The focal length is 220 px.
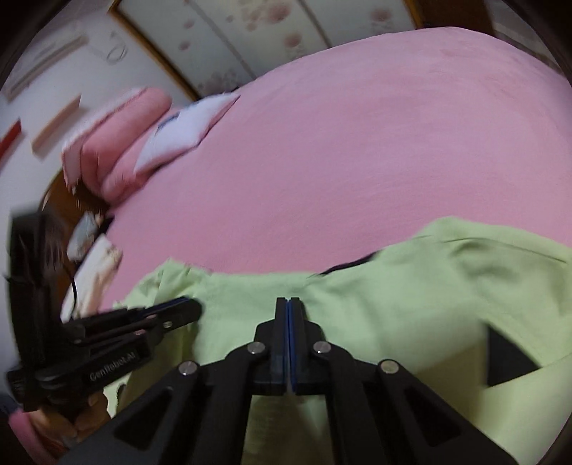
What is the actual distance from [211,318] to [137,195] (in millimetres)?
896

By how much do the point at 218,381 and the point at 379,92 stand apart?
334 mm

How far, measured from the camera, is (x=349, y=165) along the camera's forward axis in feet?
0.56

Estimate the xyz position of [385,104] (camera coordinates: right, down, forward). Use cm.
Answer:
(11.6, -16.5, 19.9)

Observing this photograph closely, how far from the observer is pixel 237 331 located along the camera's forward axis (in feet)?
0.43

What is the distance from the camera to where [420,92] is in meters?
0.18

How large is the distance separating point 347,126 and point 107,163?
1.12m

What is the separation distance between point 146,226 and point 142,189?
492 mm

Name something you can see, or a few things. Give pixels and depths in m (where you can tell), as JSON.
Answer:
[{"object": "white pillow", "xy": [186, 129], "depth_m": 0.648}, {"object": "cable", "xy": [74, 292]}, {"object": "light green garment", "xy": [393, 304]}, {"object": "pink bed sheet", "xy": [357, 142], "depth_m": 0.183}]

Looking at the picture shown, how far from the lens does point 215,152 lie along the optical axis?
0.42m

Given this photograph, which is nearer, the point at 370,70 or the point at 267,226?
the point at 267,226

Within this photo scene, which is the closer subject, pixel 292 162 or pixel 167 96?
pixel 292 162

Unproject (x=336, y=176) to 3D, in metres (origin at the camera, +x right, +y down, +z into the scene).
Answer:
(0.042, -0.057, 0.172)

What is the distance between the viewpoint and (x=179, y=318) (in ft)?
0.45

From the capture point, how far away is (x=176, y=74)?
144.7cm

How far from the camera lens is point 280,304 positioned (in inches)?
4.58

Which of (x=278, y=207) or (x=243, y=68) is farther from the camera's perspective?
(x=243, y=68)

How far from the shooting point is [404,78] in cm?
21.7
